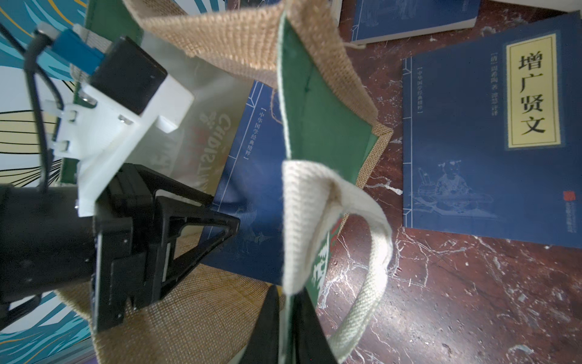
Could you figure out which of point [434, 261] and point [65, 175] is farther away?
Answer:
point [434, 261]
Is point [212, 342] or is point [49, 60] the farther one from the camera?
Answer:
point [49, 60]
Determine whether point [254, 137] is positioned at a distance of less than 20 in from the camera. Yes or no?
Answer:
yes
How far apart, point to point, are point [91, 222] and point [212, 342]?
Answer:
approx. 5.2 in
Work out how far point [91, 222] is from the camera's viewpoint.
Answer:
approx. 4.7 in
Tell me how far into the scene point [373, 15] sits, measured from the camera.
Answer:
approx. 10.3 in
